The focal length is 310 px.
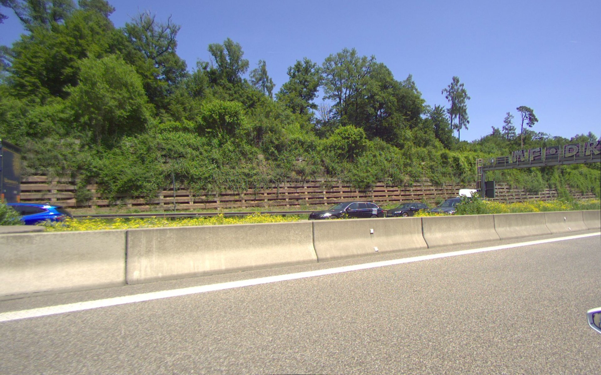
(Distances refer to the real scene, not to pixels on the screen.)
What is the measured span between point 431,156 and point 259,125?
2724 centimetres

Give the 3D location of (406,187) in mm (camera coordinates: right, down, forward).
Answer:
(13974, -367, 41717)

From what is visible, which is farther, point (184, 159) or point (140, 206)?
point (184, 159)

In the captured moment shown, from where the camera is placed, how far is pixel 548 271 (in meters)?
5.76

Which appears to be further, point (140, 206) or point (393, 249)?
point (140, 206)

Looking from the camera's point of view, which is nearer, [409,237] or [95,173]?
[409,237]

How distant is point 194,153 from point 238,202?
5953 mm

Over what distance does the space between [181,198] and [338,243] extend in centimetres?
2309

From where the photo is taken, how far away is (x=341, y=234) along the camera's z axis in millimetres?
7022

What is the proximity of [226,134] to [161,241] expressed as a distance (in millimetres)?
26508

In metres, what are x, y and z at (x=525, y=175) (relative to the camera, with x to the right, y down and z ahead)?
(42.61, -2.68, 59.09)

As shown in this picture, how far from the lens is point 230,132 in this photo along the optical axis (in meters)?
30.9

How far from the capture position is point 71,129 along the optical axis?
24.3 meters

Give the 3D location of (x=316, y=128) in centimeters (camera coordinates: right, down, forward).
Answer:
(311, -1307, 6865)

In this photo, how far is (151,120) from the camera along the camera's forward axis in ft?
89.3

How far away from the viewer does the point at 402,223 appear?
805 centimetres

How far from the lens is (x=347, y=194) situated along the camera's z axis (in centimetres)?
3654

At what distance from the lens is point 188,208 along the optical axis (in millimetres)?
24736

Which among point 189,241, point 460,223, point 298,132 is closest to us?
point 189,241

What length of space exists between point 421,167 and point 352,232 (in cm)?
4086

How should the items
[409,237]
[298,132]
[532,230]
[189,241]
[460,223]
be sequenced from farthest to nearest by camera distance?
[298,132]
[532,230]
[460,223]
[409,237]
[189,241]

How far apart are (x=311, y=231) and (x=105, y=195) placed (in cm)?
2369

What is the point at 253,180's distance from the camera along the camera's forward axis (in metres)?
30.6
